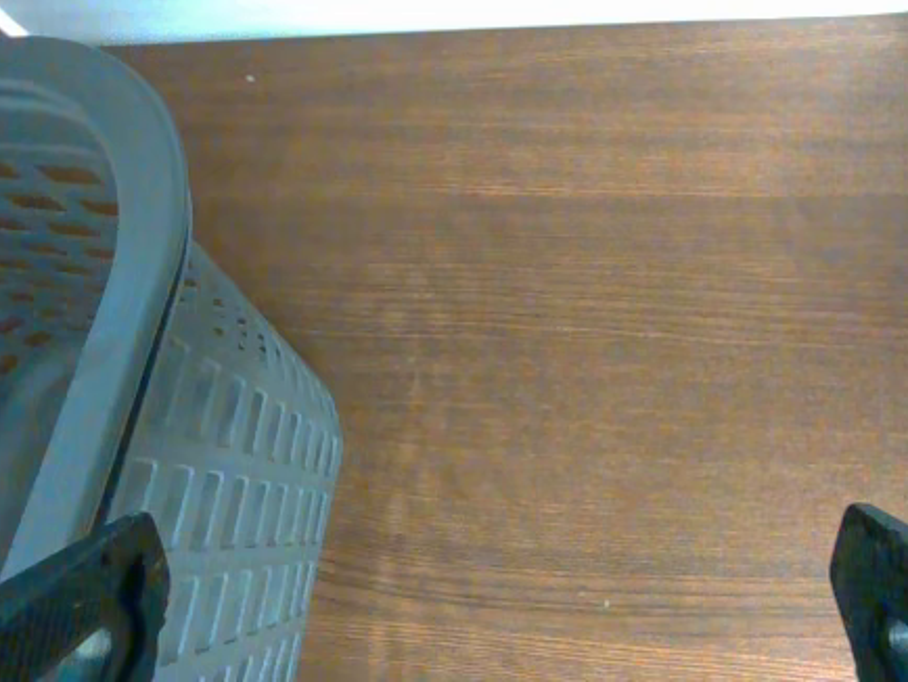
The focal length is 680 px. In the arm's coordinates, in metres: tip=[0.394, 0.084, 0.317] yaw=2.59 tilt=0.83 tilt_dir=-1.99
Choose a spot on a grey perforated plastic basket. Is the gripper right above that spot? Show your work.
Grey perforated plastic basket: at (72, 390)
Spot straight below the gripper: (580, 562)
Error right in the picture ~ -0.113 m
Error up in the picture ~ 0.036 m
Picture right, in the arm's axes = (cos(yaw), sin(yaw)) = (cos(2.59), sin(2.59)) = (-0.852, 0.524)
Picture up, in the arm's axes = (-sin(yaw), cos(yaw)) = (-0.524, -0.852)
Move = error right * picture right + error up * picture up = -0.113 * (-0.852, 0.524) + 0.036 * (-0.524, -0.852) = (0.077, -0.090) m
New position = tip + move = (0.394, 0.084) + (0.077, -0.090) = (0.471, -0.006) m
Distance to move = sqrt(0.077**2 + (-0.090)**2) = 0.118 m
Lined up (within 0.02 m)? 0.118 >= 0.02, so no
